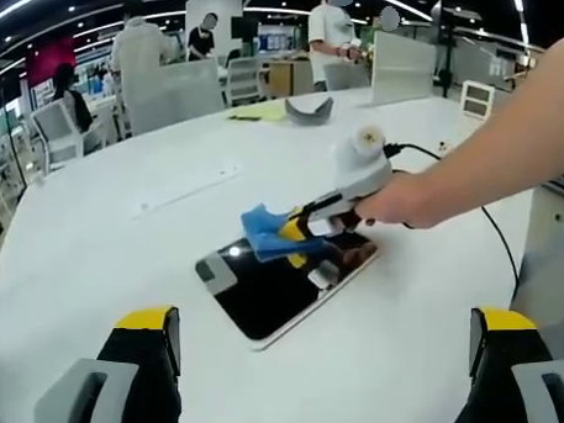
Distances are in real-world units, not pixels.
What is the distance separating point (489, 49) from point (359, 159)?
20.567 ft

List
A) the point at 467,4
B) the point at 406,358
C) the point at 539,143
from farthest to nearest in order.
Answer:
the point at 467,4, the point at 406,358, the point at 539,143

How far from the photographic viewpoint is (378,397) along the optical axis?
20.1 centimetres

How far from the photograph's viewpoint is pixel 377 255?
36.4 centimetres

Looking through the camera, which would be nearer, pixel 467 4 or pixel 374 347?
pixel 374 347

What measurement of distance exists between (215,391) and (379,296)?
22.9cm

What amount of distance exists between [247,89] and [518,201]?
3.030 m

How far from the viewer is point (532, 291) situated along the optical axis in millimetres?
240

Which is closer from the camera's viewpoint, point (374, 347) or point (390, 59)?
point (374, 347)

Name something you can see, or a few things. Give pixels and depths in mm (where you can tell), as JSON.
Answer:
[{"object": "black cable", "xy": [489, 215]}, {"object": "blue cleaning cloth", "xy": [269, 233], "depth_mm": 391}, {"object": "mirror", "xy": [279, 283]}, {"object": "yellow sheet", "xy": [261, 111], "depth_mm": 1053}]

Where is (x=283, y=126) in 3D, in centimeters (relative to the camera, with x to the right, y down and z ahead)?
(0.0, -29.3, 87.1)

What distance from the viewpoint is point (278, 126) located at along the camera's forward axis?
87.3cm

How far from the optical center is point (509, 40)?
295.7 cm

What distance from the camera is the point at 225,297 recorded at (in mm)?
319

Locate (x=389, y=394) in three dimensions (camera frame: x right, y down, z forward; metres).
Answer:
(0.100, 0.189, 0.202)

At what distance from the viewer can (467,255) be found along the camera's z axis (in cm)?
33.8

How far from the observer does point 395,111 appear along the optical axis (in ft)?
3.466

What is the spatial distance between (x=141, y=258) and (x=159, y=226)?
0.083 metres
